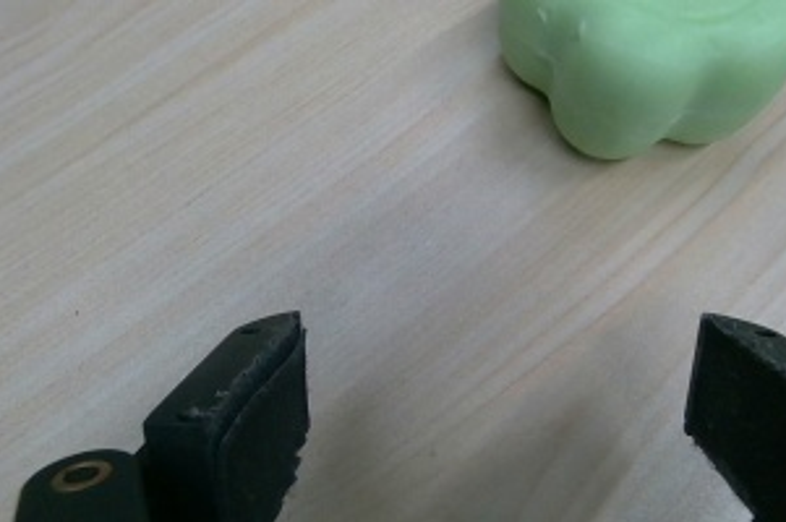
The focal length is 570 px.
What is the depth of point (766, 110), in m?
0.148
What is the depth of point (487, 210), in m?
0.136
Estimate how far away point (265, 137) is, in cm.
14.0
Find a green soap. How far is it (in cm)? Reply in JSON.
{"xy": [654, 71], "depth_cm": 11.0}
